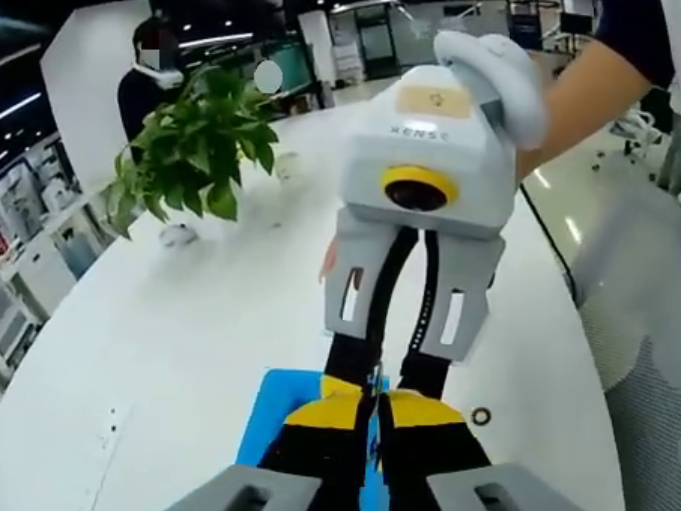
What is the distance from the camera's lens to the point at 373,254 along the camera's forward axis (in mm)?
158

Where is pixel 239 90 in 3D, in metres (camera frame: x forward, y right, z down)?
(0.518, -0.195, -0.305)

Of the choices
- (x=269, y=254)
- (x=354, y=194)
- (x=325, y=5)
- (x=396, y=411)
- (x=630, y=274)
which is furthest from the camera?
(x=325, y=5)

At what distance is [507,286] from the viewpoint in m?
0.363

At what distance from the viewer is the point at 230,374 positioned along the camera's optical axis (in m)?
0.368

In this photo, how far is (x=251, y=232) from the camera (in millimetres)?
653

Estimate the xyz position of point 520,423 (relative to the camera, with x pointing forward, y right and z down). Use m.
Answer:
(0.228, 0.162, 0.157)

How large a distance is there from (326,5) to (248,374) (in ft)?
22.126

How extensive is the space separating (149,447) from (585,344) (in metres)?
0.530

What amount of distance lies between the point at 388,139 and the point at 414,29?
6601 millimetres

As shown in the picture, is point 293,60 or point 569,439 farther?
point 293,60

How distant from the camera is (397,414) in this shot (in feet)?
0.308

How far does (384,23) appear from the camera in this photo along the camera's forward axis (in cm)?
494.5

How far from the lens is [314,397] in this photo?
0.307 meters

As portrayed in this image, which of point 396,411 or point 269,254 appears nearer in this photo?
point 396,411

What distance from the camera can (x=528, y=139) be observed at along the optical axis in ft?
0.337

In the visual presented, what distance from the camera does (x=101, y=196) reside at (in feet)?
7.792

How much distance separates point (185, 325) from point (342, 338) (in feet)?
1.339

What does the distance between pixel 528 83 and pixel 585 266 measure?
1.115 ft

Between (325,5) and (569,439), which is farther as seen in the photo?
(325,5)

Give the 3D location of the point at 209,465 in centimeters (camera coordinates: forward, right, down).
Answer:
(26.9, -14.8, 22.6)

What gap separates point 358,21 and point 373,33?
15.79 inches

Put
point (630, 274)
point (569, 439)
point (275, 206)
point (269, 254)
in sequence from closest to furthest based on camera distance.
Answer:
1. point (569, 439)
2. point (630, 274)
3. point (269, 254)
4. point (275, 206)
